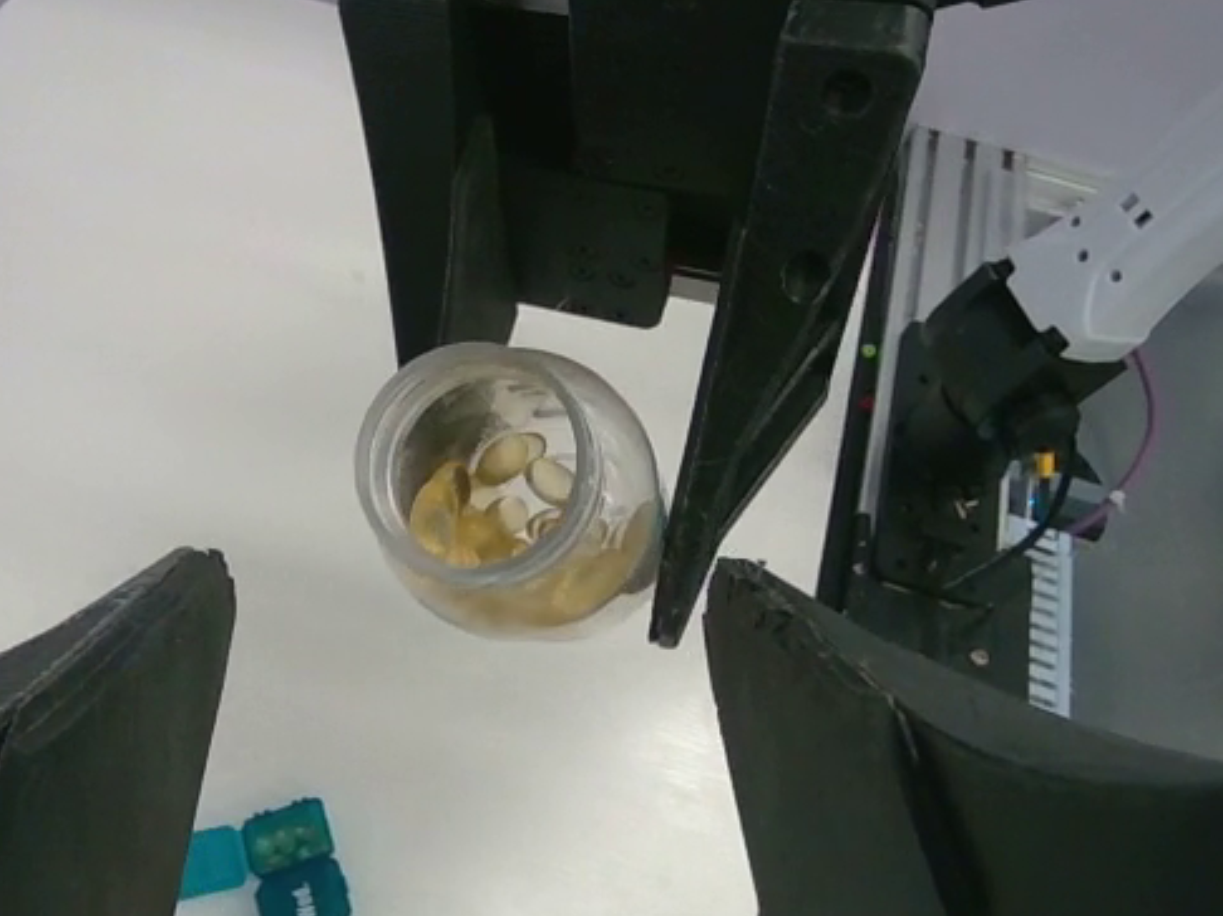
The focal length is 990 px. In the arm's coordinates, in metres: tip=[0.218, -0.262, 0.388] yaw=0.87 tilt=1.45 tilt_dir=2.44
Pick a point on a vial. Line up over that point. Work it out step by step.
Vial: pixel (512, 497)
Going straight down, the gripper lands at: (465, 583)
Error right in the picture ≈ 0.008 m
Error up in the picture ≈ 0.017 m
Picture right, in the arm's axes = (cos(yaw), sin(yaw)) = (cos(0.87), sin(0.87)) = (0.645, 0.764)
Picture up, in the arm's axes = (-sin(yaw), cos(yaw)) = (-0.764, 0.645)
Move = error right × picture right + error up × picture up = 0.008 × (0.645, 0.764) + 0.017 × (-0.764, 0.645) = (-0.008, 0.017) m
Goal = tip + move = (0.218, -0.262) + (-0.008, 0.017) = (0.210, -0.245) m
Length of the move = √((-0.008)² + 0.017²) = 0.019 m
Already lined up (within 0.02 m)? 0.019 < 0.02, so yes
